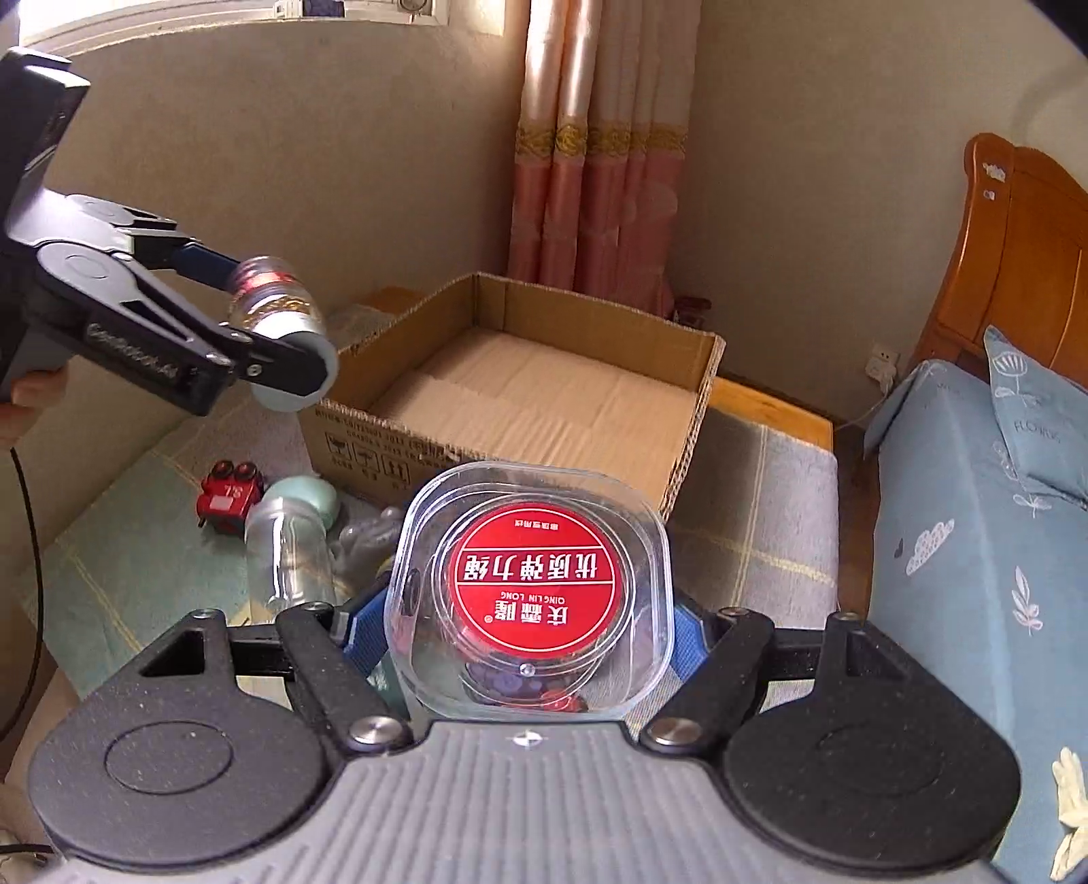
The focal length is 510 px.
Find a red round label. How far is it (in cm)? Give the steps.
Location: (534, 575)
Endpoints: (448, 580), (621, 580)
Span in the image = 621 - 448 = 173 px
Real span ~ 4.1 cm
Depth = focal length * real span / span in the image = 510 * 4.1 / 173 = 12.1 cm
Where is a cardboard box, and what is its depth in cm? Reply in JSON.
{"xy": [500, 369], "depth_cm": 45.9}
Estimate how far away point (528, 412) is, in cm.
40.3
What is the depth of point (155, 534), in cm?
30.7
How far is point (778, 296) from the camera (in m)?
1.236
